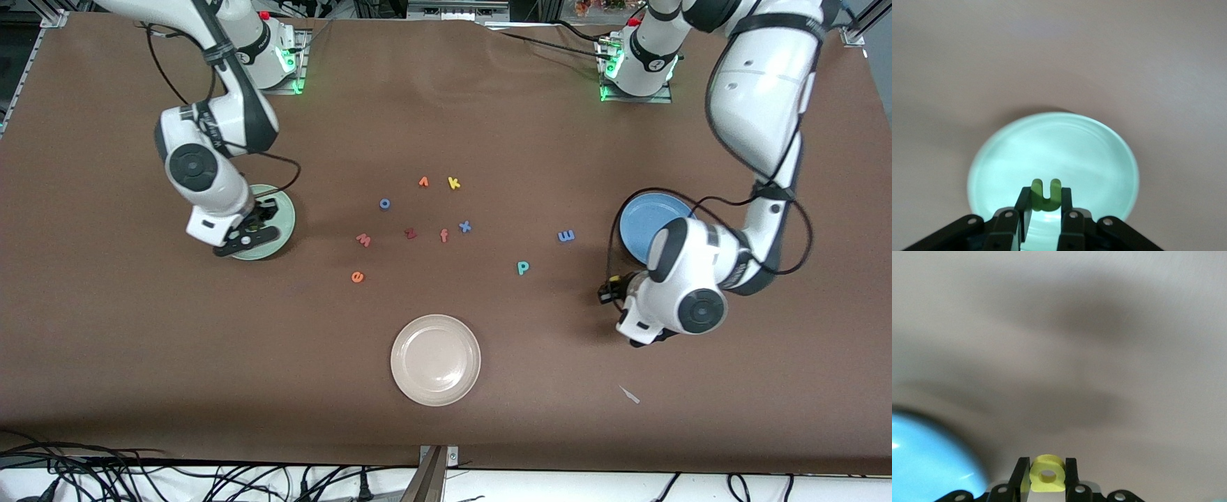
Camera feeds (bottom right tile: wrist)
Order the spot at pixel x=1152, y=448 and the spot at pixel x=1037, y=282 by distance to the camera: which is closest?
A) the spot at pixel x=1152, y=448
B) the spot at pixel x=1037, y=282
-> B
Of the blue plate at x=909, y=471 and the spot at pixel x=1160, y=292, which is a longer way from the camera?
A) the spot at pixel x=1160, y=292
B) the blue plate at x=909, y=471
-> B
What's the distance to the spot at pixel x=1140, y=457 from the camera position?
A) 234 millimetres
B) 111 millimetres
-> A
